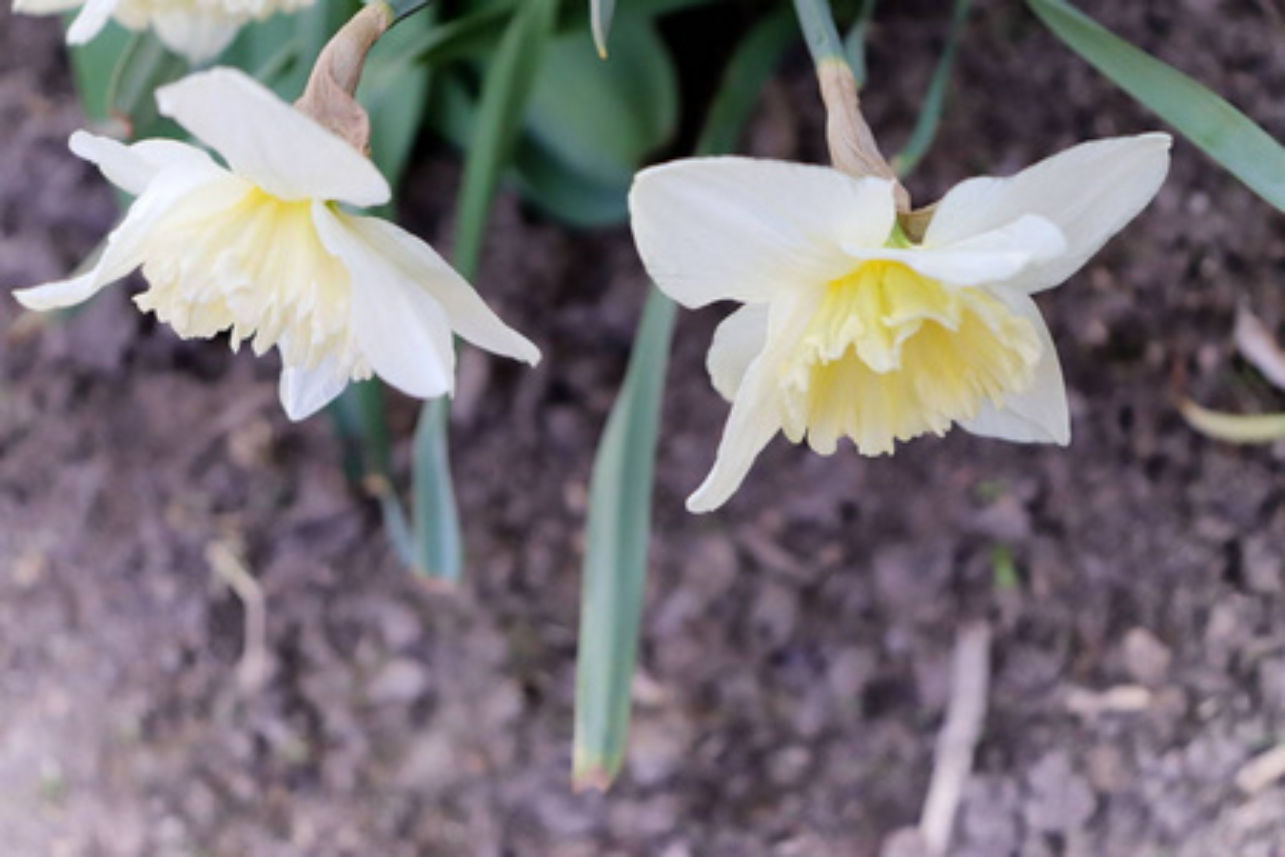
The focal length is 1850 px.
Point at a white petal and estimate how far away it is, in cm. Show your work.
Pixel: (752, 227)
Endpoints: (635, 232), (895, 215)
Size in pixels = sqrt((895 - 635)**2 + (232 - 215)**2) = 261 px
True size ~ 4.2 cm
Distance from the camera = focal length * true size / size in pixels = 1850 * 4.2 / 261 = 29.8 cm
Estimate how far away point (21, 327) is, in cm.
53.0
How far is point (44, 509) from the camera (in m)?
0.53
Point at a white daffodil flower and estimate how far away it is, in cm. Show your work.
Pixel: (880, 295)
Endpoints: (669, 295), (1155, 192)
Size in pixels = sqrt((1155 - 669)**2 + (295 - 192)**2) = 497 px
True size ~ 8.2 cm
Distance from the camera = focal length * true size / size in pixels = 1850 * 8.2 / 497 = 30.5 cm
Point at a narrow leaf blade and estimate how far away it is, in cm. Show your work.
Pixel: (635, 472)
Endpoints: (578, 787), (783, 9)
Size in pixels = sqrt((783 - 578)**2 + (787 - 9)**2) = 805 px
True size ~ 17.7 cm
Distance from the camera = focal length * true size / size in pixels = 1850 * 17.7 / 805 = 40.7 cm
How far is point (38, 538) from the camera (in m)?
0.52
